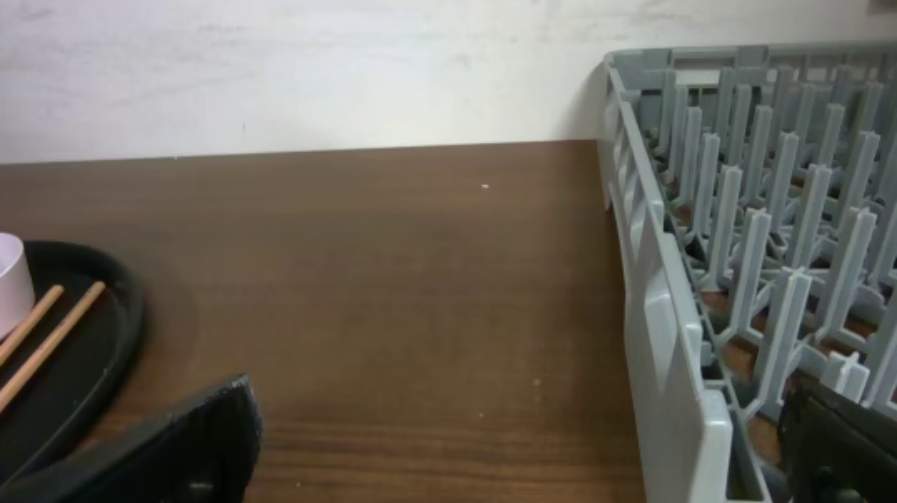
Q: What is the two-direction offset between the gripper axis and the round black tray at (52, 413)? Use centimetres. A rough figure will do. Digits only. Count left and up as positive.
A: 26, -17
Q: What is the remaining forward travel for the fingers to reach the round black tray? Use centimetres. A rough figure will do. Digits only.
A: 16
